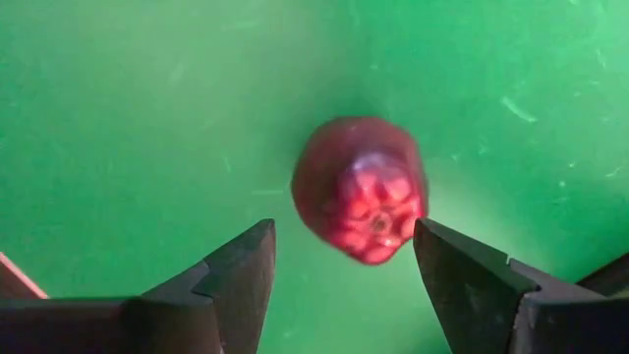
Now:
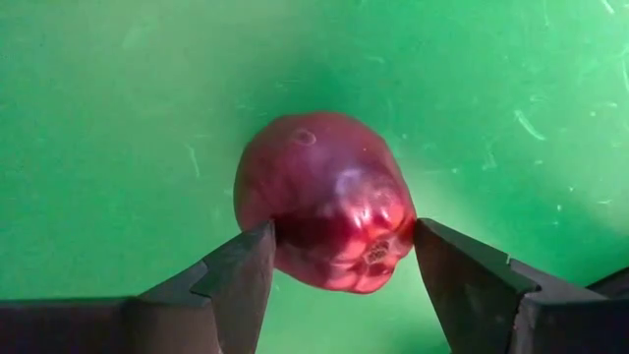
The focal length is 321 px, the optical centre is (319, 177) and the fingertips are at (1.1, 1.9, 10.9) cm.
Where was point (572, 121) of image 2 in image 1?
[558, 102]
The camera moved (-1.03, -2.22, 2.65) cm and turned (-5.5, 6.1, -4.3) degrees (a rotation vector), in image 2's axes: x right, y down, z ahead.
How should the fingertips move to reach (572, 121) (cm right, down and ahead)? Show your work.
In image 1: (558, 102)
Lens distortion: small
With the camera's turn undone = (558, 102) rotated by (5.5, -6.1, 4.3) degrees = (519, 92)
Shift in x = 519 - 572 = -53 px
Pixels from centre = 519 - 319 = 200 px
Depth = (focal length * move right - pixels from centre * move ahead) / shift = (321 * (-1.03) - 200 * 2.65) / (-53) = (-330.63 - 530) / (-53) = -860.63 / (-53) = 16.2 cm
Right of the camera ≈ 13.0 cm
Down from the camera ≈ -2.9 cm
Offset = (right, down, depth) - fingertips = (13.0, -2.9, 16.2) - (1.1, 1.9, 10.9) = (11.9, -4.8, 5.3) cm
Between the fingers? no
